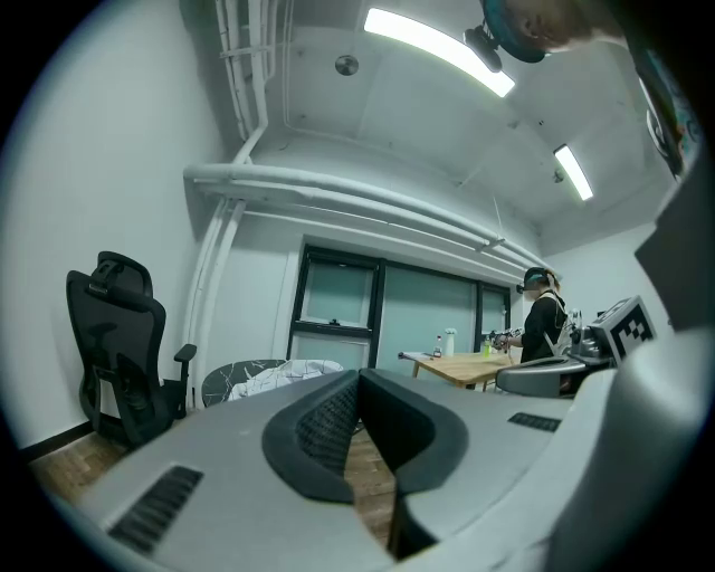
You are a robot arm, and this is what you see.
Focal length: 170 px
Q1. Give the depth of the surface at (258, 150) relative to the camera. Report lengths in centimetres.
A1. 141

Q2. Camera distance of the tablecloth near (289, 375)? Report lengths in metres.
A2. 0.53

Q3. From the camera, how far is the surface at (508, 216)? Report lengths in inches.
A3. 90

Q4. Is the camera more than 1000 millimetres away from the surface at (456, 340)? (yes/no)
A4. yes

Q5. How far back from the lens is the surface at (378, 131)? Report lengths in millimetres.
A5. 1616

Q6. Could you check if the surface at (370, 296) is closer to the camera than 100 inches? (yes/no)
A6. yes

